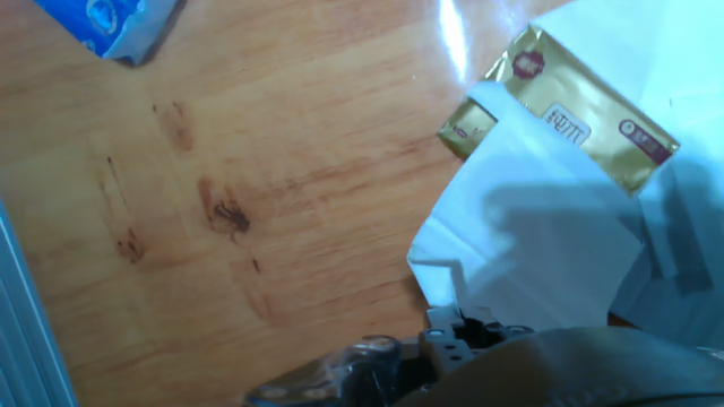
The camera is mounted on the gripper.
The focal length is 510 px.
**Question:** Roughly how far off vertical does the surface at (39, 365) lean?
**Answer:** 71°

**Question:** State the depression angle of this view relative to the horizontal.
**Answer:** 73°

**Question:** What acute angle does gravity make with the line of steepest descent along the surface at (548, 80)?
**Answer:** 78°

